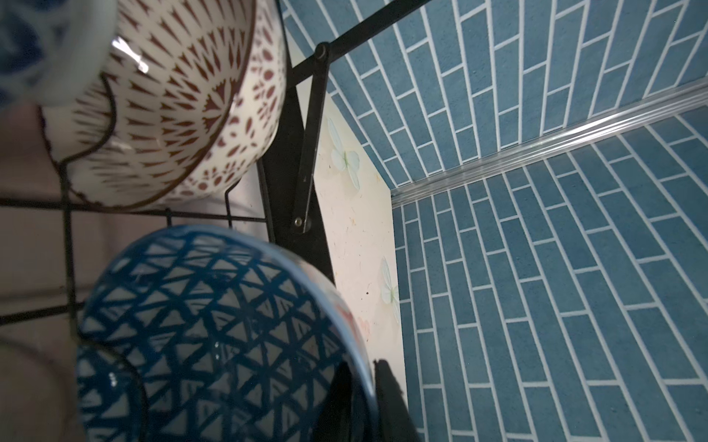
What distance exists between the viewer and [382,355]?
0.36 m

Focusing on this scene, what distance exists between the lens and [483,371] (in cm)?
42.7

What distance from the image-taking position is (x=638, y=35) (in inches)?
14.83

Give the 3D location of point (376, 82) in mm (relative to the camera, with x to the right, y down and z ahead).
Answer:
(28, -243, 433)

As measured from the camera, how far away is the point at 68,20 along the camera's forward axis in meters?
0.07

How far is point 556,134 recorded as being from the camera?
0.52 meters

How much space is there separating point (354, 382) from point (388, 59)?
0.45 meters

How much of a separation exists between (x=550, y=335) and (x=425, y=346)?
0.679 ft

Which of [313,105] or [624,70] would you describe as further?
[624,70]

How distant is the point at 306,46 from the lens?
1.267 ft

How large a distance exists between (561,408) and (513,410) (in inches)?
2.48

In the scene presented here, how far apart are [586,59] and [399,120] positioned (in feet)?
1.01

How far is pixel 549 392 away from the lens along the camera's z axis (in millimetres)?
374

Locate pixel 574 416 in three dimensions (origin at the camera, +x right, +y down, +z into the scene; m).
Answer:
(0.304, 0.245, 0.352)

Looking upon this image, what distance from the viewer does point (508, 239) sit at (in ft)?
1.64

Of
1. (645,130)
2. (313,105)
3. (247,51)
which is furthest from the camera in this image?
(645,130)

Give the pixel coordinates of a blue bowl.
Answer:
[210,325]

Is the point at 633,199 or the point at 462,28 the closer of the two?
the point at 462,28
